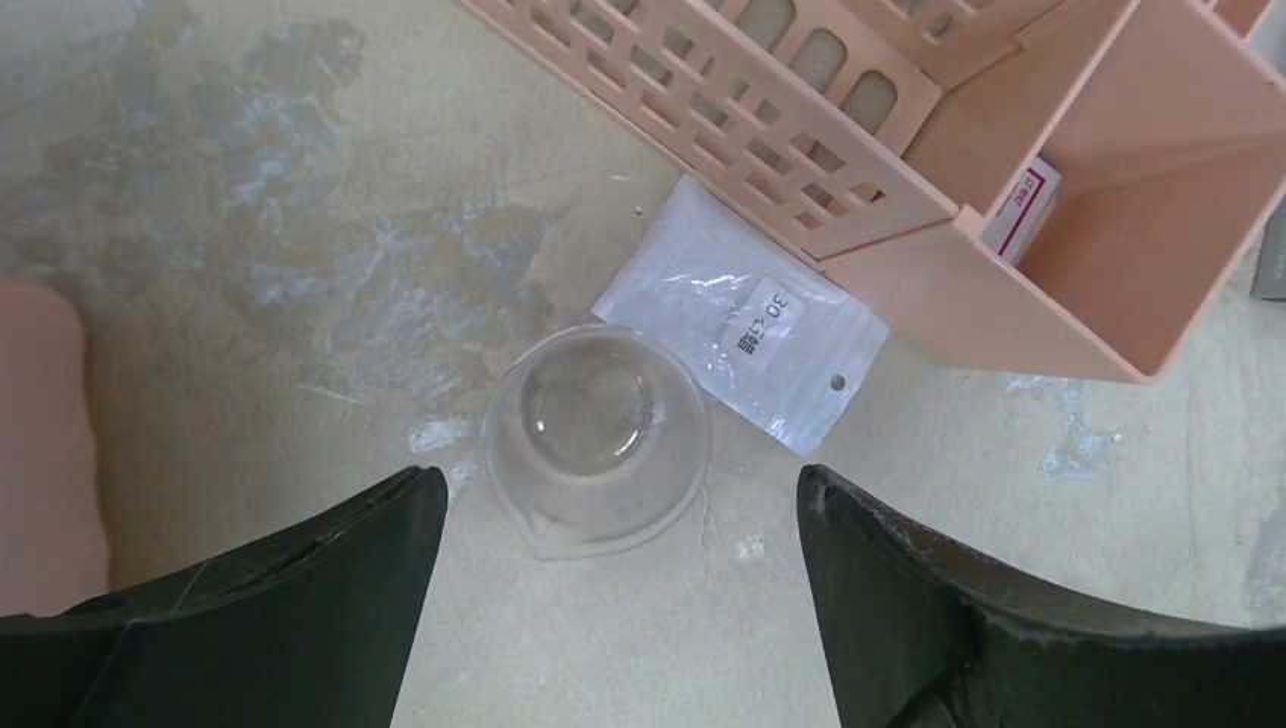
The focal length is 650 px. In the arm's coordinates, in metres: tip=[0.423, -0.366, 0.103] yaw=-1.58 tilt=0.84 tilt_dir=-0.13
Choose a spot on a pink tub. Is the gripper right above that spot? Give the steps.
Pink tub: at (37, 440)
Spot straight below the gripper: (597, 441)
Gap right in the image ≈ -0.152 m
Gap up in the image ≈ 0.006 m
Image right, in the arm's axes = (cos(yaw), sin(yaw)) = (cos(-1.58), sin(-1.58)) = (-0.009, -1.000)
Image up, in the arm's axes = (-sin(yaw), cos(yaw)) = (1.000, -0.009)
Move = gap right × image right + gap up × image up = -0.152 × (-0.009, -1.000) + 0.006 × (1.000, -0.009) = (0.007, 0.152) m
Target = tip + move = (0.423, -0.366) + (0.007, 0.152) = (0.430, -0.214) m
Distance to move = √(0.007² + 0.152²) = 0.152 m
Lined up (within 0.02 m)? 0.152 ≥ 0.02, so no
